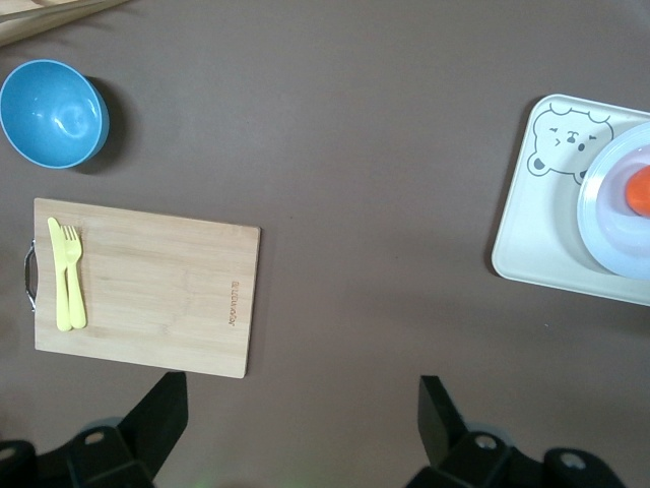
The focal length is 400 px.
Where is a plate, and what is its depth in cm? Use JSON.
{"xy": [614, 233], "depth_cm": 57.6}
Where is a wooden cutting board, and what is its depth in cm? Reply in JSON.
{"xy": [168, 282], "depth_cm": 58.5}
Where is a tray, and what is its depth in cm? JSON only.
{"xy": [540, 249], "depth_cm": 58.1}
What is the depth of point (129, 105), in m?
0.553
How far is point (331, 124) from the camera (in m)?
0.556
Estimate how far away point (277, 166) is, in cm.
56.7
